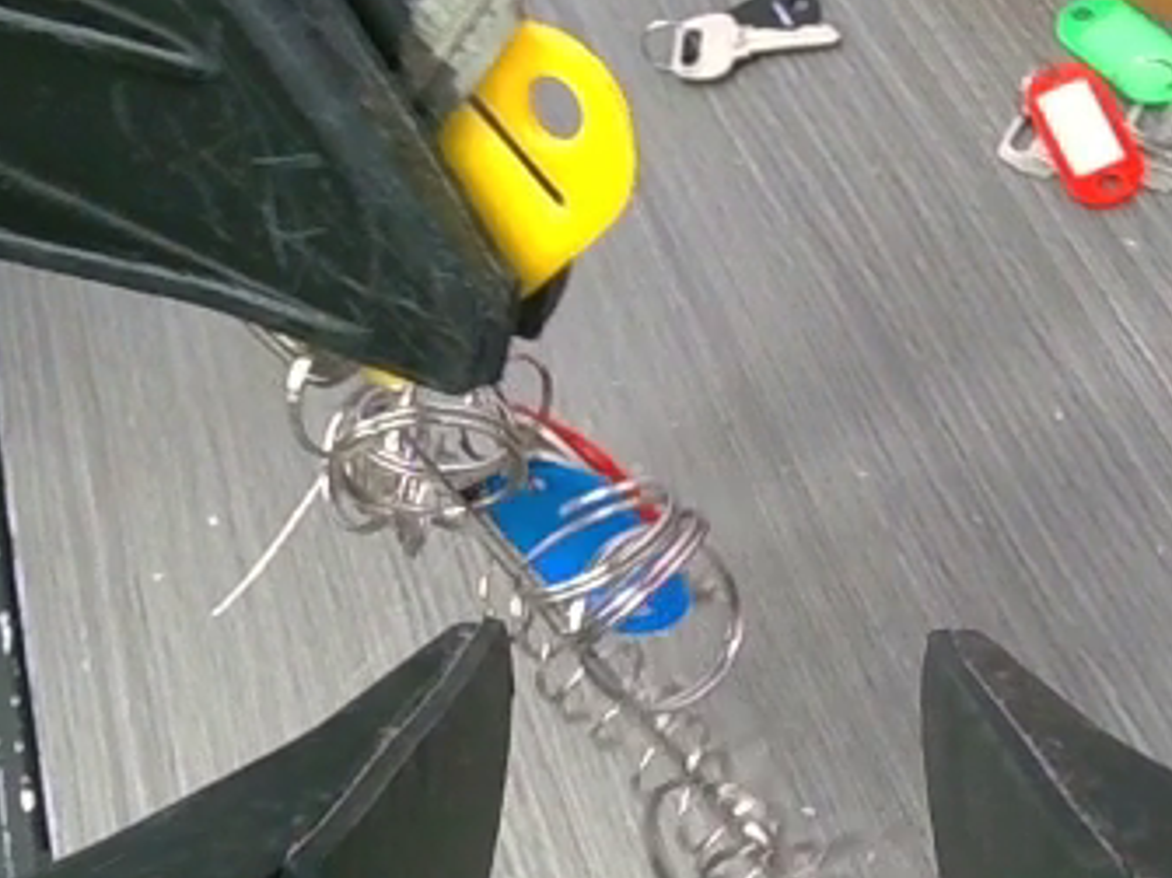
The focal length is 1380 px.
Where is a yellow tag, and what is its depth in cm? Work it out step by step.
Pixel: (537, 145)
Opposite edges: (498, 60), (600, 240)
Size in pixels = √((600 - 498)² + (240 - 60)²) = 207 px
Actual size ≈ 1.8 cm
Depth = focal length × actual size / size in pixels = 1380 × 1.8 / 207 = 12.0 cm
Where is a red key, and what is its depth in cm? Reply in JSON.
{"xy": [1075, 138], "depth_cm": 38.5}
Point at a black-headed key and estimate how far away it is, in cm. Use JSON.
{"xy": [746, 29], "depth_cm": 43.3}
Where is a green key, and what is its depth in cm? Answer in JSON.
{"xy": [1135, 47], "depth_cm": 39.1}
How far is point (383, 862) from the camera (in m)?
0.097
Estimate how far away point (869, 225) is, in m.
0.397
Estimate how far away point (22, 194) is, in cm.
13.5
